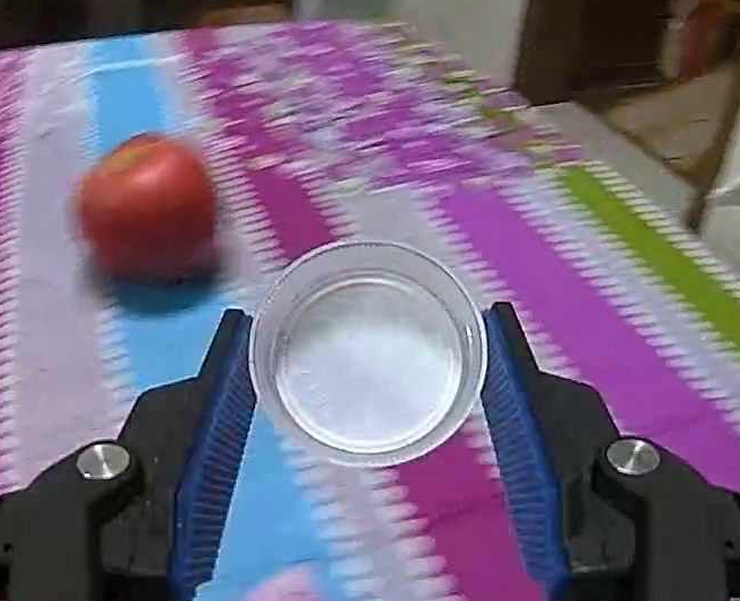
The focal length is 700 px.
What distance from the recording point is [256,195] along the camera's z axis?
0.390m

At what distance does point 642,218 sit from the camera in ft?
1.331

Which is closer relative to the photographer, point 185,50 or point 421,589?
point 421,589

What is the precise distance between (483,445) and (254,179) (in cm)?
21.9

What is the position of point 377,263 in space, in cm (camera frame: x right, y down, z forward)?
(0.1, -0.6, 12.1)

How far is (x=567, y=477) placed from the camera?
0.227 ft

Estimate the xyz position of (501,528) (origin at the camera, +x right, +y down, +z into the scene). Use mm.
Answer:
(46, 83, 238)

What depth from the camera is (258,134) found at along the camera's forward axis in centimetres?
44.6

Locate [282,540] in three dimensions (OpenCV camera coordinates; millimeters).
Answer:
(-29, 83, 228)

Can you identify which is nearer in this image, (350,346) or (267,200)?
(350,346)

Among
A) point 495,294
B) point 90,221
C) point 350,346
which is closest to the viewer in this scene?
point 350,346

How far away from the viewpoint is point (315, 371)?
0.115 metres

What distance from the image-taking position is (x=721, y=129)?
1486 millimetres

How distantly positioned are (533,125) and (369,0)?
215.8cm

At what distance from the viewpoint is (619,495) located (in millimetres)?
65

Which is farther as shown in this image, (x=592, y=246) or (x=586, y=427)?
(x=592, y=246)

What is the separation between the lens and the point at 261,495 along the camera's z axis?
24.1 centimetres

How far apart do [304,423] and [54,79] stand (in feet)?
1.598

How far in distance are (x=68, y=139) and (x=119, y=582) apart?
420mm

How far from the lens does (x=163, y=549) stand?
0.063m

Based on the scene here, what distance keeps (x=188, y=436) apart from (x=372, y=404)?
42 millimetres

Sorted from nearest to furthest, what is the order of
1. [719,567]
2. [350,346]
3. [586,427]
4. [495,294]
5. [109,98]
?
[719,567] < [586,427] < [350,346] < [495,294] < [109,98]

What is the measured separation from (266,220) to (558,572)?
32.7cm
